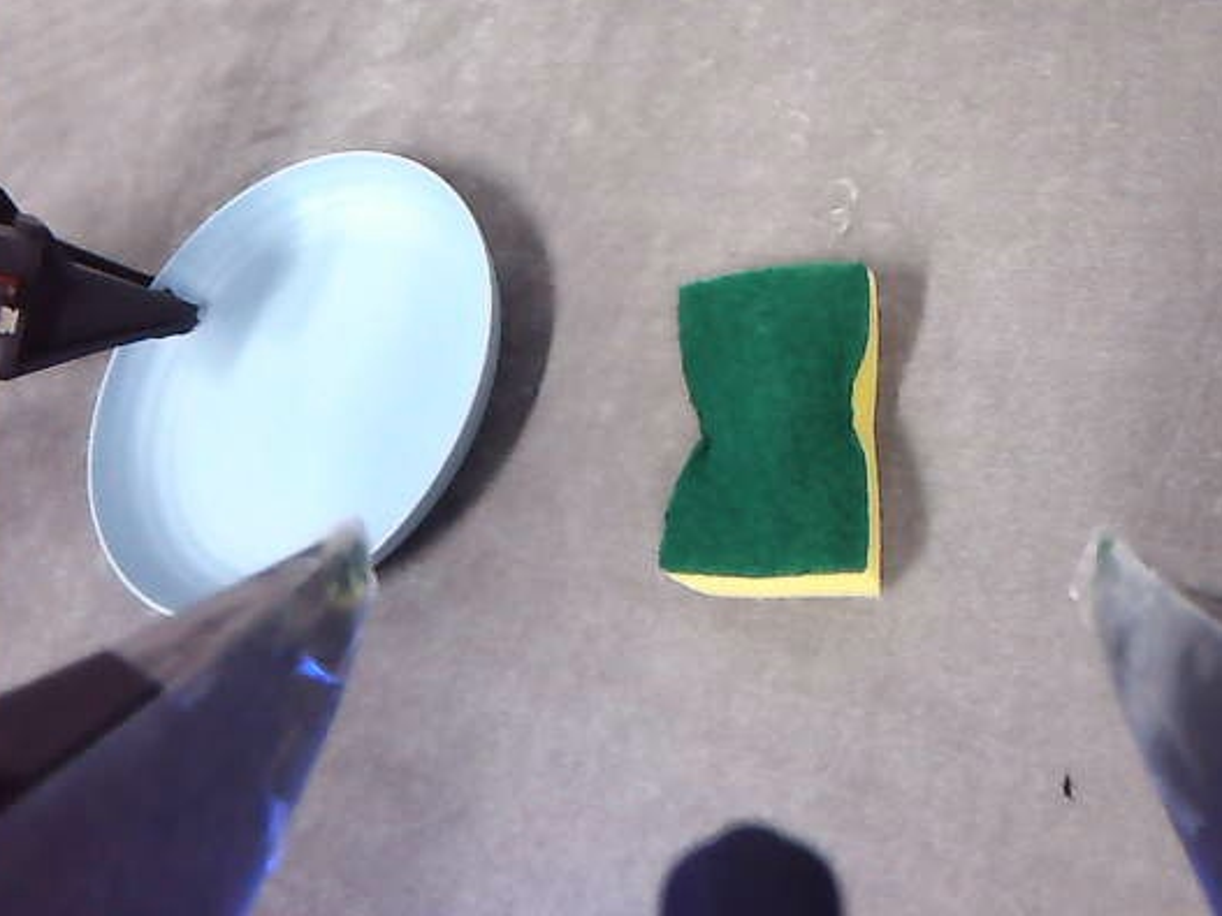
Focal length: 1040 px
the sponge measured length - 4 in
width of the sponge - 2 in
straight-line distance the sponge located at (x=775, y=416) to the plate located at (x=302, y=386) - 9 in
